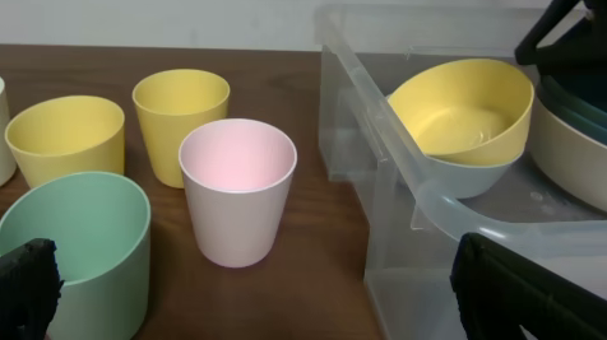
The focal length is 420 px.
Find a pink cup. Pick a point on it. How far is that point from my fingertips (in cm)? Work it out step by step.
Where the fingertips would meet: at (243, 258), depth ≈ 9.5 cm
Pink cup: at (237, 150), depth ≈ 30.4 cm
Ahead = object depth − fingertip depth = 30.4 − 9.5 = 20.9 cm
Right of the fingertips ≈ -0.6 cm
Down from the fingertips ≈ -0.5 cm
Total distance = √(ahead² + right² + down²) = √(20.9² + (-0.6)² + (-0.5)²) = 20.9 cm
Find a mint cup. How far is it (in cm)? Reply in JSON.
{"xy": [87, 212], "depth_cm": 25.3}
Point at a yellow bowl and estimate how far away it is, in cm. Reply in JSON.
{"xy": [462, 105], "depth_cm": 36.9}
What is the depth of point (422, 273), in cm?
19.1
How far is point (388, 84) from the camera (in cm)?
39.7
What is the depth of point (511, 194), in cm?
35.1
